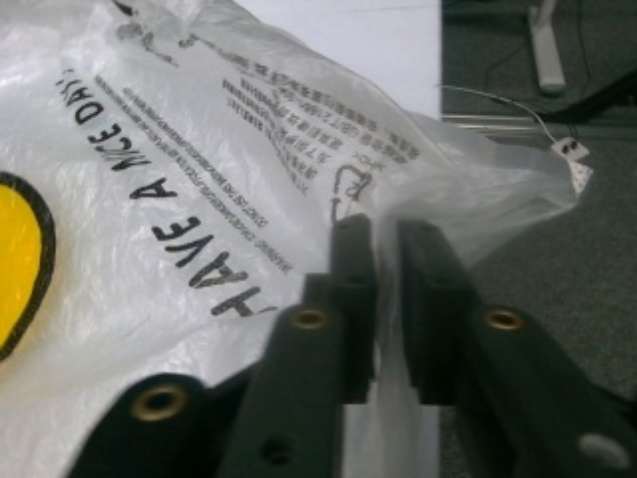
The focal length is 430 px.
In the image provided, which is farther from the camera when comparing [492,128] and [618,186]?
[492,128]

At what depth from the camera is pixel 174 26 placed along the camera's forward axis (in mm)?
234

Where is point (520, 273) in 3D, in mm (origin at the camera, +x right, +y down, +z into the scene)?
(437, 75, 903)

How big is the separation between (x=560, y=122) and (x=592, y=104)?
3.39 inches

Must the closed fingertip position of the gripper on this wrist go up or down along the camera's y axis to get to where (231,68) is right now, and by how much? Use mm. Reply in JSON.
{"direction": "up", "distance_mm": 86}

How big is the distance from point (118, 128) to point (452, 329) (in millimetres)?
187

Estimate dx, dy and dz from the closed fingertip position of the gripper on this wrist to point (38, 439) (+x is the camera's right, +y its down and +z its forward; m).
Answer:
(-0.088, 0.045, 0.003)

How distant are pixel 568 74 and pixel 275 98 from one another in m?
1.373

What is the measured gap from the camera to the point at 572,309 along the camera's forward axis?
33.08 inches

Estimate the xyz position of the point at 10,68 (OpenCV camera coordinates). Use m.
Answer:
(-0.164, -0.092, 0.243)

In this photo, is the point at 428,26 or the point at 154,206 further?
the point at 428,26

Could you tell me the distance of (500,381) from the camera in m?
0.059

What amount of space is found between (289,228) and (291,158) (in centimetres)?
3.3

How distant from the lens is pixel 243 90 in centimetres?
19.7

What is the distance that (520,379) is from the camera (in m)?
0.058

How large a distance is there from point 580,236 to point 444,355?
3.380 ft

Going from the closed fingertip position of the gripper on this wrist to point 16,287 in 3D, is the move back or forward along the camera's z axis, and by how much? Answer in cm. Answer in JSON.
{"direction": "forward", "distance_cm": 4.5}

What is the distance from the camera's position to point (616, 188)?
0.997 m

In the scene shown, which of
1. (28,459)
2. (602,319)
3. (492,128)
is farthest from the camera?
(492,128)

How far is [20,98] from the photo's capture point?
232 millimetres

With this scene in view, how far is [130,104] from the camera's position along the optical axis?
8.43 inches

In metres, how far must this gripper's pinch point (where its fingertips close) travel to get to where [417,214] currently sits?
0.026

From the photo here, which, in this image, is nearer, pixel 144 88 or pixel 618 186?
pixel 144 88

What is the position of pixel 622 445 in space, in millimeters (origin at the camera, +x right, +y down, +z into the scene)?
(35, 23, 47)

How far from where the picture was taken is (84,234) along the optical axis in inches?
6.84

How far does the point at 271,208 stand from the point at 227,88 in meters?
0.073

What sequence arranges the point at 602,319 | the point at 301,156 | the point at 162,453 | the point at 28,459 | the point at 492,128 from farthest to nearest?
the point at 492,128 > the point at 602,319 > the point at 301,156 > the point at 28,459 > the point at 162,453
